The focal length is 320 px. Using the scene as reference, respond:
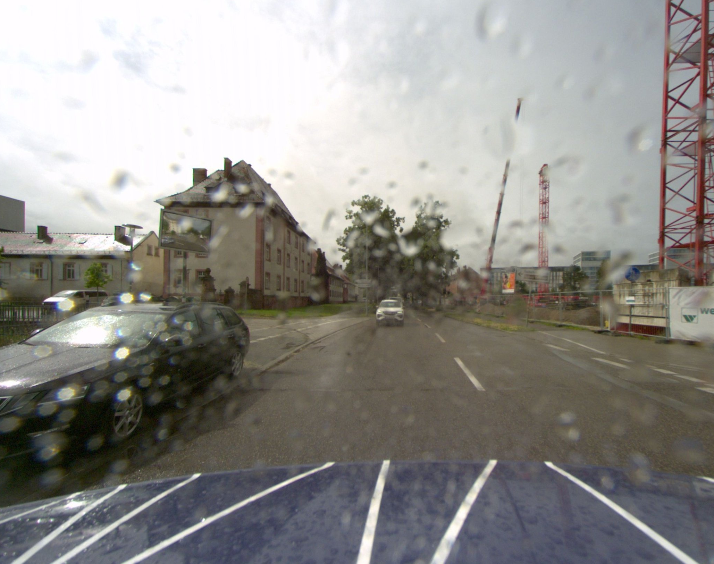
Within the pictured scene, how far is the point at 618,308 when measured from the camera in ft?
49.3

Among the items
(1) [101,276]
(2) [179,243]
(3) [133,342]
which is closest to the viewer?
(3) [133,342]

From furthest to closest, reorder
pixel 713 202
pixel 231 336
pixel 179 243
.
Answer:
pixel 179 243, pixel 713 202, pixel 231 336

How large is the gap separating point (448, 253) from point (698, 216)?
27.9 metres

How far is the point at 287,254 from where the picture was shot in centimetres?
4462

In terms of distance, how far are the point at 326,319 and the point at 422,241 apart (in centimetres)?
2820

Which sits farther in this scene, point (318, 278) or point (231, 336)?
point (318, 278)

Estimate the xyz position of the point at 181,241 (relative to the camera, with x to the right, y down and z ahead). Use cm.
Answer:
(-1908, -429, 3709)

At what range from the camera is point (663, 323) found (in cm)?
1232

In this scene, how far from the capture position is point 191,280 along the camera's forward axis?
36609 millimetres

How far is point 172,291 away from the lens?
121 feet

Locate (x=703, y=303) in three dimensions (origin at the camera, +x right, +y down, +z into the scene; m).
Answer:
(10.97, 0.66, 8.97)

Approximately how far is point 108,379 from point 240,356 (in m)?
2.96

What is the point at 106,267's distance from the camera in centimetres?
3879

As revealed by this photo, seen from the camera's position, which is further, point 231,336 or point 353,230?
point 353,230

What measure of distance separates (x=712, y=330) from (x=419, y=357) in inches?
361

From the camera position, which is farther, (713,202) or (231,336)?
(713,202)

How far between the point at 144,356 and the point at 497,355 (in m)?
8.30

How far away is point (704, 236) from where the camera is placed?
14010 millimetres

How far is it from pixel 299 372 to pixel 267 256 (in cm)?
3219

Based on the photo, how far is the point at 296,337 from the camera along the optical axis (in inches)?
534

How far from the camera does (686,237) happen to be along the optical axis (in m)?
13.0

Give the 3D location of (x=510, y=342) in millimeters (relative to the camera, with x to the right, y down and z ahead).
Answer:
(5867, 2319, 11482)
